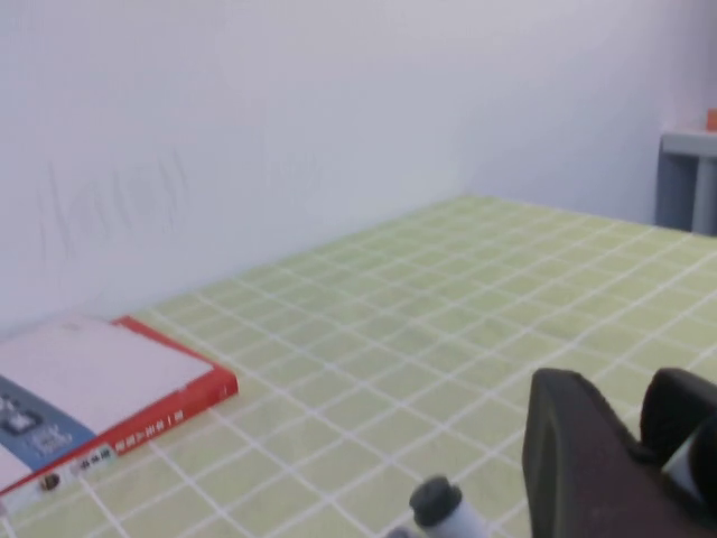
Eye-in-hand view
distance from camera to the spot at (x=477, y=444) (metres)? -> 0.42 metres.
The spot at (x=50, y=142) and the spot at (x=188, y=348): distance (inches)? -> 8 inches.
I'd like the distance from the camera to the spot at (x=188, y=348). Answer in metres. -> 0.58 metres.
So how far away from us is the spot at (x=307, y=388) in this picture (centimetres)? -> 50 centimetres.
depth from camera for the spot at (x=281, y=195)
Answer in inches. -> 30 inches.
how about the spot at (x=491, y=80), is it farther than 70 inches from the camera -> No.
